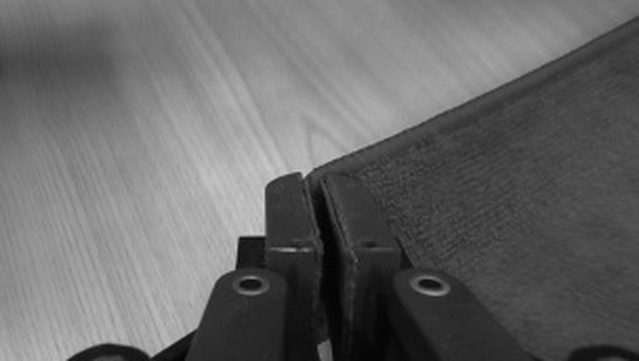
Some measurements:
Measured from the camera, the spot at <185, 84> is 15.6 centimeters away.
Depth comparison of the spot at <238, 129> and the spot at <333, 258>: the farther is the spot at <238, 129>.
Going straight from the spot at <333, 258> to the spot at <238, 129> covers 7.8 centimeters.
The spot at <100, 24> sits 16.8 centimeters from the camera.
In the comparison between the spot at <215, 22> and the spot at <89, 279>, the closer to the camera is the spot at <89, 279>.
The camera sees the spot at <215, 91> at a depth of 15.6 centimeters.
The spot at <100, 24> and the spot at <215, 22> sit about 4.5 centimeters from each other.
